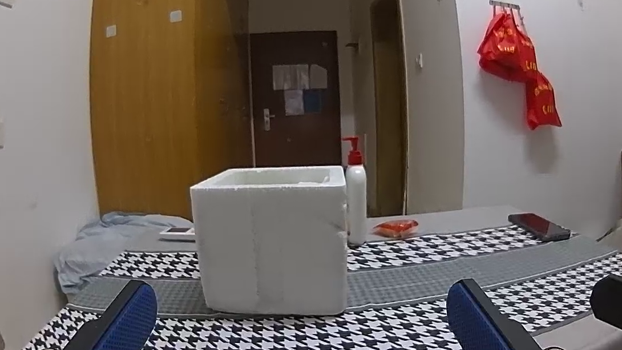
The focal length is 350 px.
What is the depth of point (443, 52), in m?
1.673
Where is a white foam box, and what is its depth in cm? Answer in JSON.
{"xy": [270, 229], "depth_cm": 38.8}
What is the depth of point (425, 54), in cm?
191.4
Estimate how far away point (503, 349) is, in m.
0.070
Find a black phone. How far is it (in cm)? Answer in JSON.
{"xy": [543, 229], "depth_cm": 59.0}
